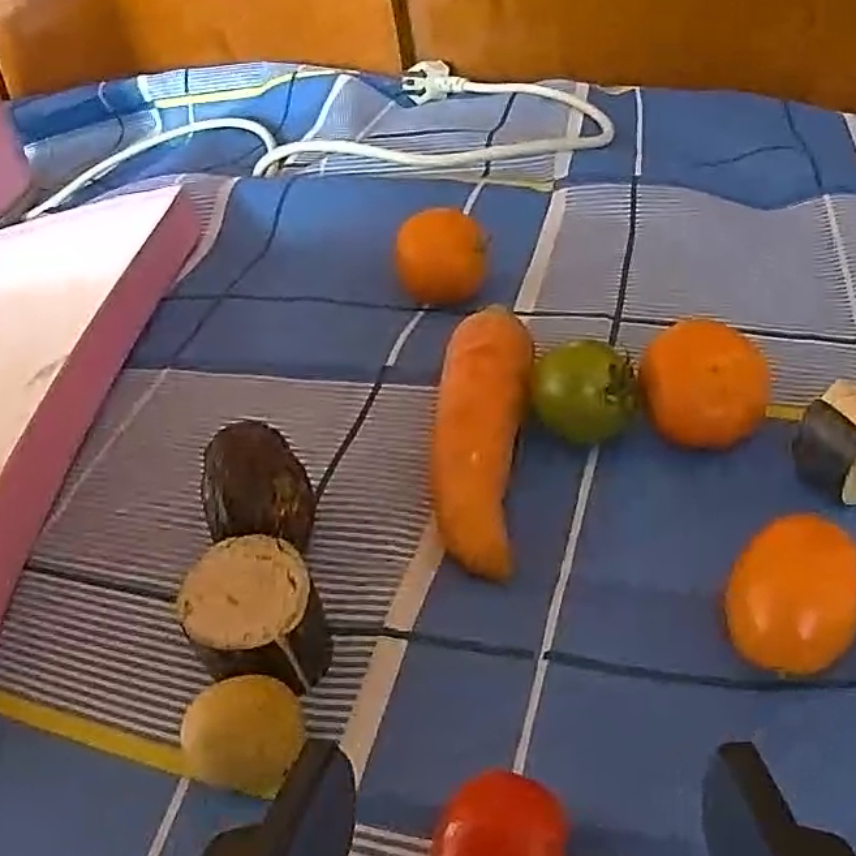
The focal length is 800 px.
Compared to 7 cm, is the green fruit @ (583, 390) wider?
Nope.

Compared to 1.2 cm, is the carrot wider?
Yep.

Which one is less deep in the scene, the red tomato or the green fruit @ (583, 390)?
red tomato

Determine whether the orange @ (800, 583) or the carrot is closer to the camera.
orange

